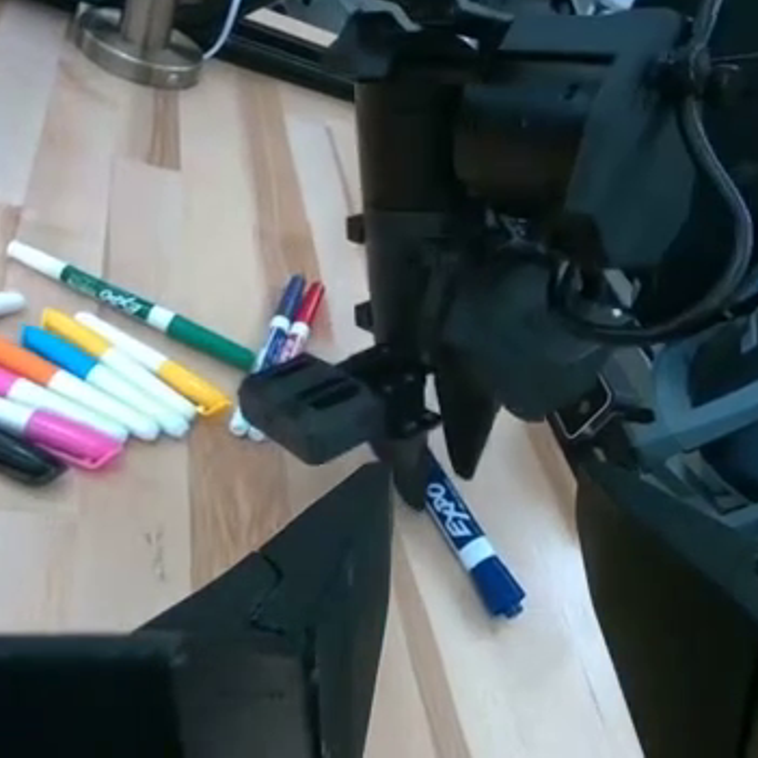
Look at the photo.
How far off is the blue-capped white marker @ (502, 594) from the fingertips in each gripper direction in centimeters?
Right 2.4 cm / down 15.2 cm / forward 17.5 cm.
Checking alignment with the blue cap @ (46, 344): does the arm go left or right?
Left.
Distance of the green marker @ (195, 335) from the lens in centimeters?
36.6 cm.
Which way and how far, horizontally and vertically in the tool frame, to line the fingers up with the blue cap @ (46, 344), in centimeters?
Left 18.5 cm / down 3.9 cm.
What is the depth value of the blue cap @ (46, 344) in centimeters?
31.7 cm.
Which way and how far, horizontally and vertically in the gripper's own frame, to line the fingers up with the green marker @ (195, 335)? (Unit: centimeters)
Left 13.3 cm / down 5.0 cm.
